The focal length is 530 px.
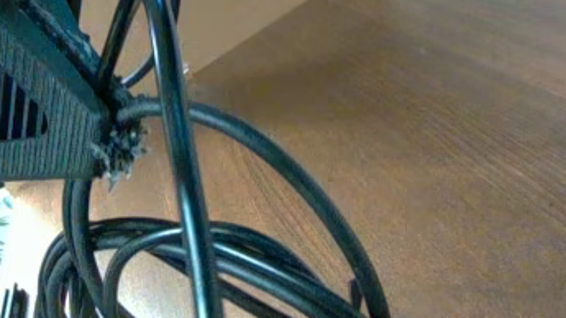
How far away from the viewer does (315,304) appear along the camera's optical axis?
0.106m

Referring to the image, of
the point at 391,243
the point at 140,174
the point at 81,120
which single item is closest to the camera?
the point at 81,120

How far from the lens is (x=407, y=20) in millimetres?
736

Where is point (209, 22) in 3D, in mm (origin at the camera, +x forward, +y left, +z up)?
(916, 130, 237)

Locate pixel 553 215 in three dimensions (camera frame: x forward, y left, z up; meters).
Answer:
(0.404, -0.191, -0.040)

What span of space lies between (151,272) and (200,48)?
0.489m

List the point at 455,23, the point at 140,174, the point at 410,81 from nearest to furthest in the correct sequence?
the point at 410,81 < the point at 455,23 < the point at 140,174

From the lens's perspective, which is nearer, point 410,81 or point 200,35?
point 410,81

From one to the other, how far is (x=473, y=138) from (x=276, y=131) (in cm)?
24.3

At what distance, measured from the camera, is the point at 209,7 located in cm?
90.6

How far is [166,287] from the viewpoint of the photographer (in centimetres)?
53.0

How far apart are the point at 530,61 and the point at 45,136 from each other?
1.766ft

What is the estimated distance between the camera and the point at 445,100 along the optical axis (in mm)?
565

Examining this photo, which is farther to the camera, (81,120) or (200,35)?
(200,35)

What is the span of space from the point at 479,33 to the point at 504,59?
2.74 inches

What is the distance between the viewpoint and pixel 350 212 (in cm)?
49.8

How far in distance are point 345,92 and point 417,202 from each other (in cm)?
23.1

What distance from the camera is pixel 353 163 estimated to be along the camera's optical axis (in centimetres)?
55.3

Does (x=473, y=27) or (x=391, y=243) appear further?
(x=473, y=27)

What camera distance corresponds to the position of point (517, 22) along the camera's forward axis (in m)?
0.618

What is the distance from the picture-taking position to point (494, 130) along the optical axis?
49.9 cm

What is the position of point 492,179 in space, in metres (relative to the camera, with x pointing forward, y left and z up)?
(0.455, -0.168, -0.017)

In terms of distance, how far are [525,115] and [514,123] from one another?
0.039 ft
